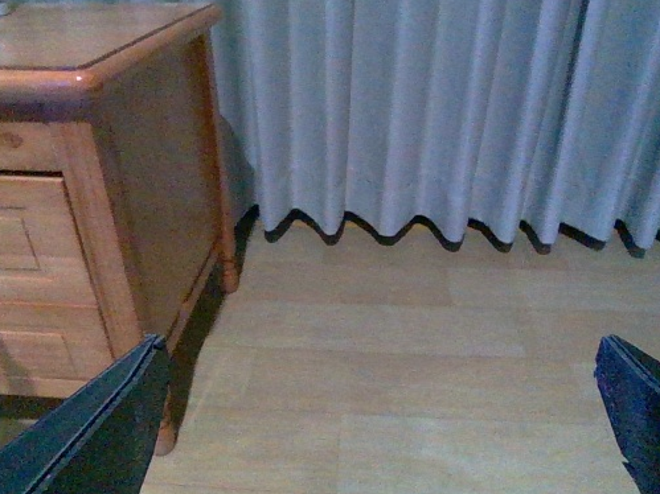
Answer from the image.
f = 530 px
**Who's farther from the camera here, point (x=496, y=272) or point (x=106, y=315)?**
Point (x=496, y=272).

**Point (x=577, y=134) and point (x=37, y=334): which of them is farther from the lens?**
Point (x=577, y=134).

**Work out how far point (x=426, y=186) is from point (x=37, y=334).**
About 0.77 metres.

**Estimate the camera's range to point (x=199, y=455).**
About 0.70 metres.

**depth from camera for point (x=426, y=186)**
About 1.09 metres.

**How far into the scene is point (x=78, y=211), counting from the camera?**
About 0.47 metres.

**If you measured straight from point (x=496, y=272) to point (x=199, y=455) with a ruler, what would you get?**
About 0.66 metres.

